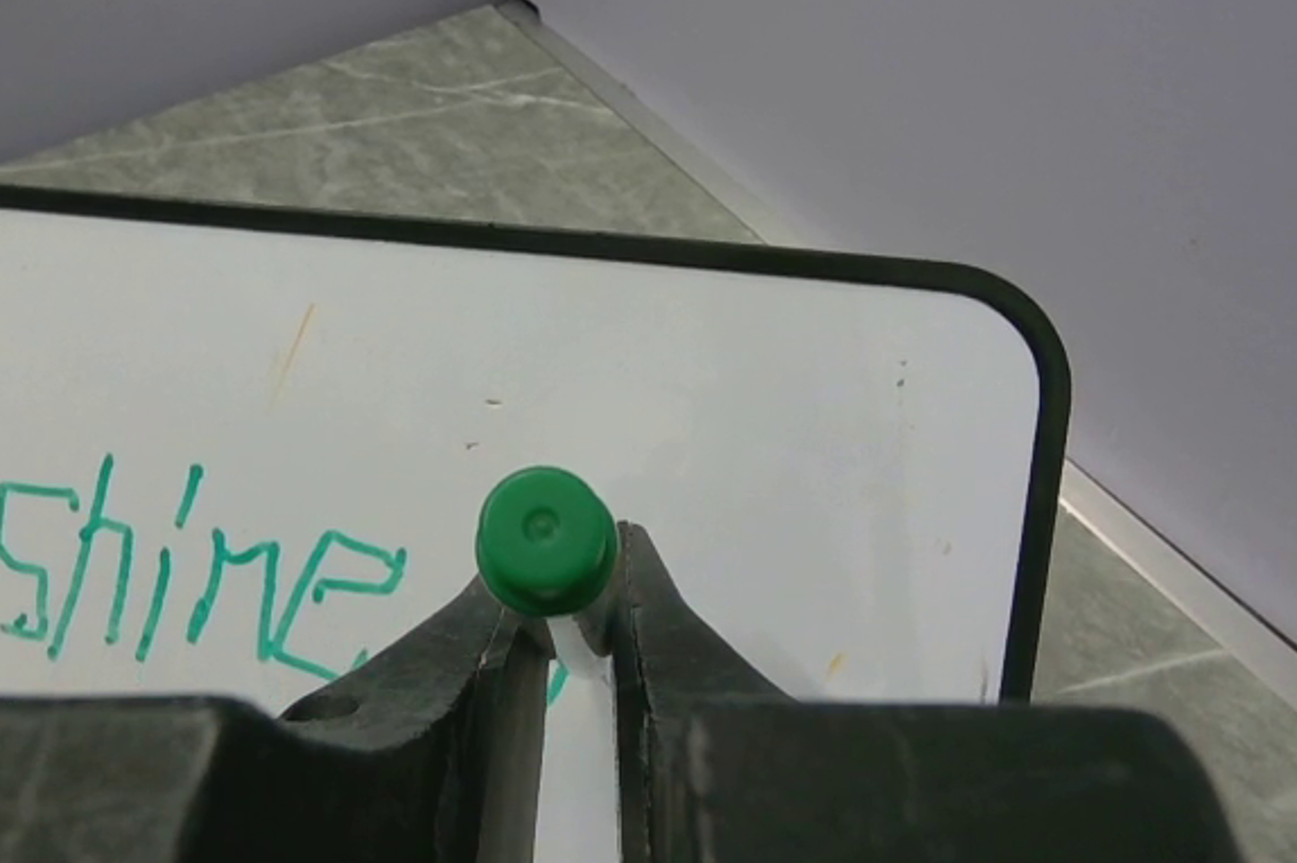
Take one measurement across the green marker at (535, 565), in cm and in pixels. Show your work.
Real size ≈ 1.5 cm
Endpoints: (477, 557), (609, 576)
Apparent size = √((609 - 477)² + (576 - 557)²) = 133 px
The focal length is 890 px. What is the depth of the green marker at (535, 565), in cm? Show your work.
Distance = focal length × real size / apparent size = 890 × 1.5 / 133 = 10.0 cm
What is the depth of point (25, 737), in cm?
3.4
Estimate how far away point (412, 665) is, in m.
0.089
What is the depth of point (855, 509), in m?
0.176
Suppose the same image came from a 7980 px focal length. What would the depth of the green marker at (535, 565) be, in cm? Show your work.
Distance = focal length × real size / apparent size = 7980 × 1.5 / 133 = 90.0 cm
